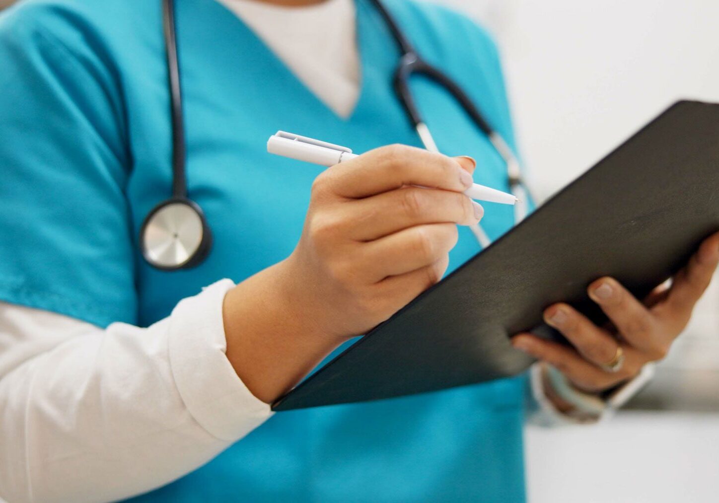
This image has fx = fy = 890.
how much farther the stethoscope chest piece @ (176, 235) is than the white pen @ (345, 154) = 104 mm
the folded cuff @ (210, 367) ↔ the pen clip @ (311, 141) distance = 134 mm
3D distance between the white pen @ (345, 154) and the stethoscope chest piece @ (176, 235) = 155 mm
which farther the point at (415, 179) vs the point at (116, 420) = The point at (116, 420)
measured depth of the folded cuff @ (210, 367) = 481 mm
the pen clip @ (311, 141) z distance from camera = 459 mm
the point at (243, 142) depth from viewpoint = 616 mm
